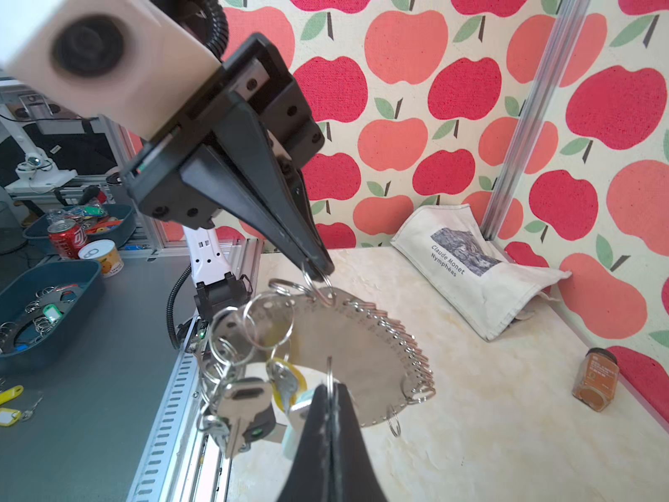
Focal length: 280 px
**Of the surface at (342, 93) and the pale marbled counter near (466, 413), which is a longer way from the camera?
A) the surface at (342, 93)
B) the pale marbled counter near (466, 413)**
A)

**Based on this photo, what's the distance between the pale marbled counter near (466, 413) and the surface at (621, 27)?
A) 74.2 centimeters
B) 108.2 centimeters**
A)

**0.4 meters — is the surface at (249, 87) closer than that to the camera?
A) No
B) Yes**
B)

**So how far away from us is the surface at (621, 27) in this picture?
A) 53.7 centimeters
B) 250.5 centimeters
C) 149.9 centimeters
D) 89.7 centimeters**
A)

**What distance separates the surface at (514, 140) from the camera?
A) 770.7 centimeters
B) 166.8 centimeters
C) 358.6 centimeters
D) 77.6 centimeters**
D)

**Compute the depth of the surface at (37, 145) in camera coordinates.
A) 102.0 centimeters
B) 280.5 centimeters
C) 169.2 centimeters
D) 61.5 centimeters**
A)

